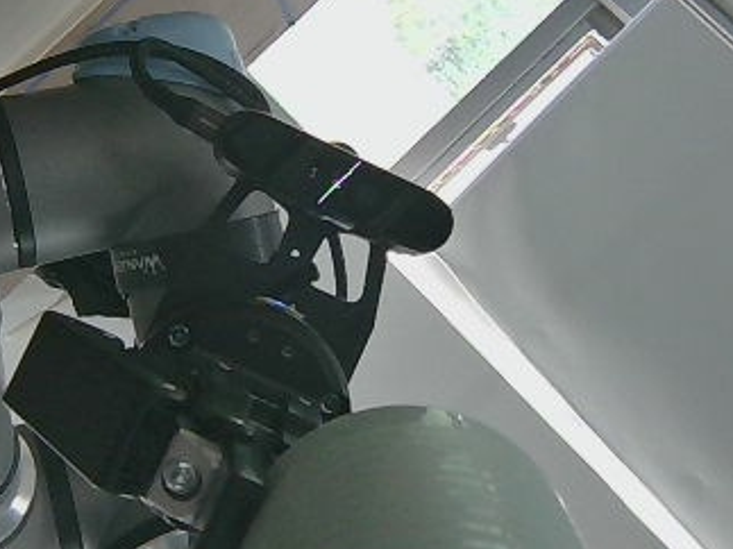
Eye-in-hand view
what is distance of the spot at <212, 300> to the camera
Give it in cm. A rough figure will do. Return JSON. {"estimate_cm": 37}
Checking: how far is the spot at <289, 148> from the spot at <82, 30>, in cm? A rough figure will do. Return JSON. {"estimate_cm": 66}
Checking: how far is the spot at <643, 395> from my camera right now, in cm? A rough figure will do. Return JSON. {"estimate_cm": 242}
